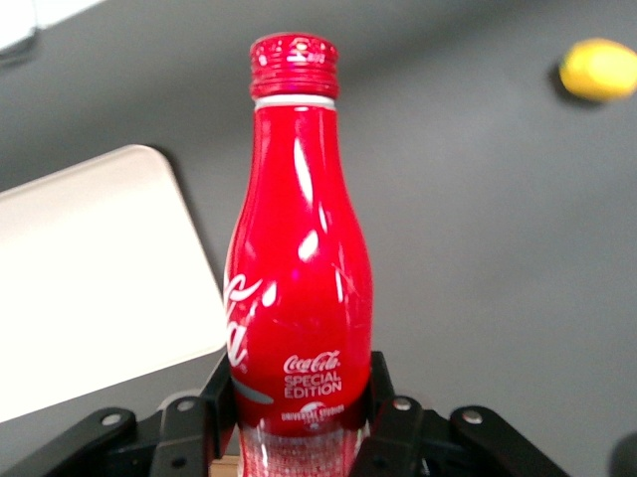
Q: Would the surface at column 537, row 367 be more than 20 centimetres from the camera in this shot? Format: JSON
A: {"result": true}
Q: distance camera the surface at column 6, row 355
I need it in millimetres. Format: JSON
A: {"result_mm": 490}
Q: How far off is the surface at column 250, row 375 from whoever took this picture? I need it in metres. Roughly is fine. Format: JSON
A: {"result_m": 0.12}
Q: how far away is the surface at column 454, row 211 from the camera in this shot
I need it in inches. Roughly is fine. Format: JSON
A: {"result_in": 18}
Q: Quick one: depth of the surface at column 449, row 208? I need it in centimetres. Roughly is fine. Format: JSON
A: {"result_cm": 47}
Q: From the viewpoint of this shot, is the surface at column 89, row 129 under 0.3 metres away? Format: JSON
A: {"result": false}
